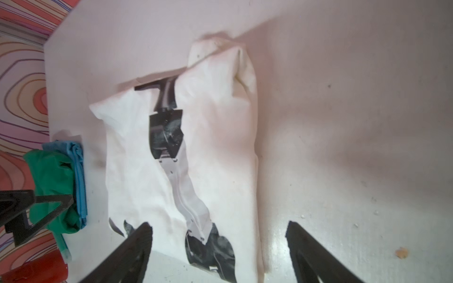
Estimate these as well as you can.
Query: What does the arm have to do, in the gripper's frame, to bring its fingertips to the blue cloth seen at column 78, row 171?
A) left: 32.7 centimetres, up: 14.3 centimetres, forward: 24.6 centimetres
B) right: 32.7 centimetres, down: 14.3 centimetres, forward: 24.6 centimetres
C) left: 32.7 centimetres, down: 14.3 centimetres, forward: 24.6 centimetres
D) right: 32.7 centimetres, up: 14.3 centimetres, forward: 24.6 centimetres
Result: C
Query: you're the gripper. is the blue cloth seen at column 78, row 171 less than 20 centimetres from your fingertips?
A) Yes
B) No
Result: B
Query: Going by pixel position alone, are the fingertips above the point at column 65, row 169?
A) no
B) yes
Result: A
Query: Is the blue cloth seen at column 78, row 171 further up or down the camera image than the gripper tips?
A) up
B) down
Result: A
